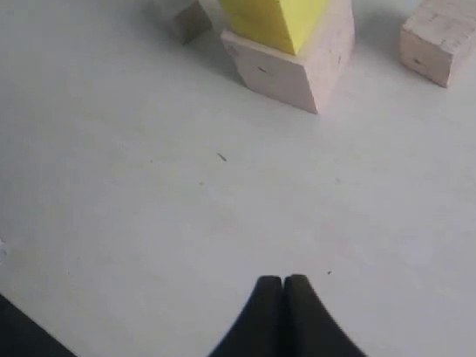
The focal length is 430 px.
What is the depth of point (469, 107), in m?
0.368
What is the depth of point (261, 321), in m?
0.091
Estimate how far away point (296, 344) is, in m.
0.083
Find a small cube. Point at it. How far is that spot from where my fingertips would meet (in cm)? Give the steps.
Where the fingertips would meet: at (283, 309), depth ~ 12.0 cm
Small cube: at (443, 39), depth ~ 33.9 cm
Forward = object depth - fingertip depth = 33.9 - 12.0 = 21.9 cm
Right of the fingertips ~ 12.8 cm
Down from the fingertips ~ -15.0 cm
Distance = sqrt(forward**2 + right**2 + down**2) = sqrt(21.9**2 + 12.8**2 + (-15.0)**2) = 29.5 cm
